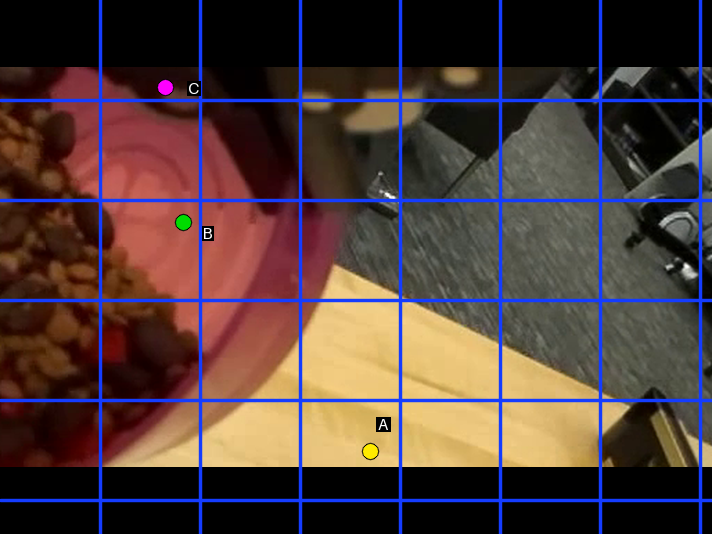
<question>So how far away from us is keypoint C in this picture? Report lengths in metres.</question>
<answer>0.13 meters.</answer>
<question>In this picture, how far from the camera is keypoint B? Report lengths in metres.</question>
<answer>0.20 meters.</answer>
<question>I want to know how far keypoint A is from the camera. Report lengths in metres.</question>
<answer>0.40 meters.</answer>
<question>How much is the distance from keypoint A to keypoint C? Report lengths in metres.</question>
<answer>0.29 meters.</answer>
